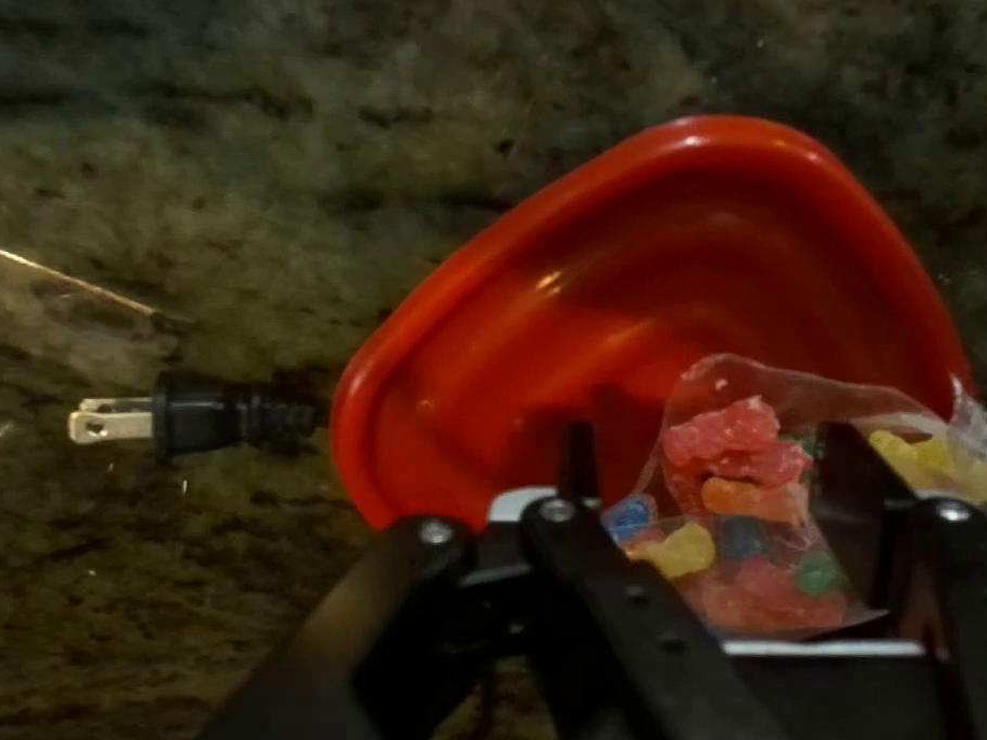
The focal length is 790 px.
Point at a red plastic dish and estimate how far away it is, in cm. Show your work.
Position in the image: (708, 245)
Opposite edges: (337, 392), (904, 241)
Span in pixels = √((904 - 337)² + (392 - 241)²) = 587 px
Physical span ≈ 14.0 cm
Depth = focal length · physical span / span in pixels = 790 · 14.0 / 587 = 18.8 cm
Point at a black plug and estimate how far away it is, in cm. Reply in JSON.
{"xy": [201, 415], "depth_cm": 18.8}
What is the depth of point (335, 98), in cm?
17.0
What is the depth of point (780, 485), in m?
0.207
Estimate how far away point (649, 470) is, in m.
0.220
